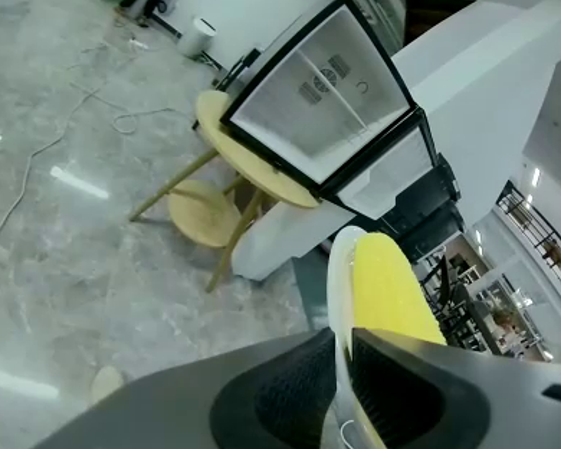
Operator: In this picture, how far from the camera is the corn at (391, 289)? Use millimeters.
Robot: Depth: 113 millimeters.
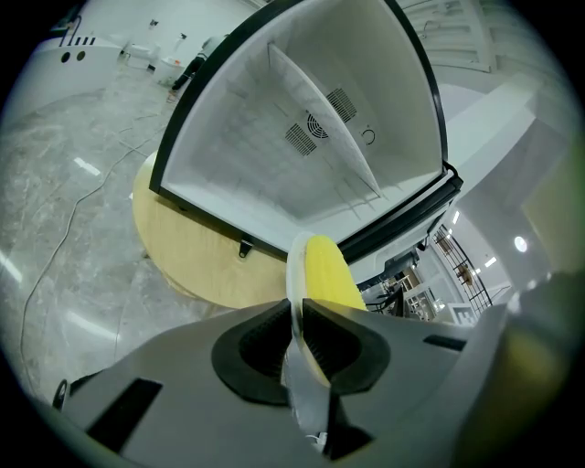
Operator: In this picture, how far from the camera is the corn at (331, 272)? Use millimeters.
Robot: Depth: 127 millimeters.
